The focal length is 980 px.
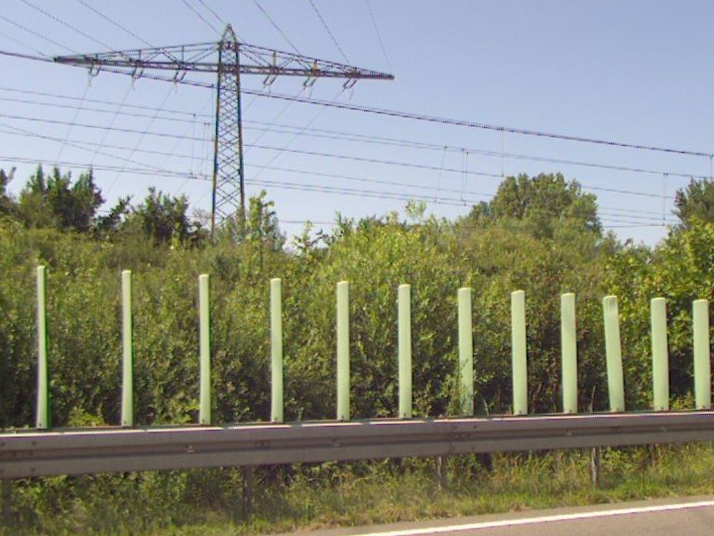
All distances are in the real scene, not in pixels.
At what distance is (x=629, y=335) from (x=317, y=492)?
9.61m

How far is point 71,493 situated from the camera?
7994 millimetres

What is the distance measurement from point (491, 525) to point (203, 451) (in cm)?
234

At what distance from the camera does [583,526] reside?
7.52 m

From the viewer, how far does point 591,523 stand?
7.65 metres

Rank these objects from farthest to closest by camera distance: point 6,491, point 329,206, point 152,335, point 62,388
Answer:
point 329,206
point 152,335
point 62,388
point 6,491

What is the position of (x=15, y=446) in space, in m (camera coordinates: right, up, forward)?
(-2.49, -1.25, 7.02)

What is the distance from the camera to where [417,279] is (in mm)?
12184

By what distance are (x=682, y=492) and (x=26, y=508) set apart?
238 inches

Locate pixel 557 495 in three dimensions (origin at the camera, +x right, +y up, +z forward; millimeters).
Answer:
(1869, -2038, 9013)

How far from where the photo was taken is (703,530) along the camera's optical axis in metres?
7.45

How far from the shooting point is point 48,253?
11244 mm

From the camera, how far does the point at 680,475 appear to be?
33.4 ft

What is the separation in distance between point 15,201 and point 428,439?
1333 inches

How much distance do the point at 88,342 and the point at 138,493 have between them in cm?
249

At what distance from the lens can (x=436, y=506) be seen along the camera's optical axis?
8.36 m

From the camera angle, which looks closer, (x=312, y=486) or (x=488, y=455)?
(x=312, y=486)

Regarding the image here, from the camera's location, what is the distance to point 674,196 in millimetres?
70631

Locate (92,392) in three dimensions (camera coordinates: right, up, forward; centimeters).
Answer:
(-263, -120, 963)

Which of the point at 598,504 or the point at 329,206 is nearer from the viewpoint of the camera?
the point at 598,504

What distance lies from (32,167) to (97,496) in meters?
36.1

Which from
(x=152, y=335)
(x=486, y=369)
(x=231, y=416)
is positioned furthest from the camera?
(x=486, y=369)

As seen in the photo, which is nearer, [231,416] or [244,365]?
[231,416]
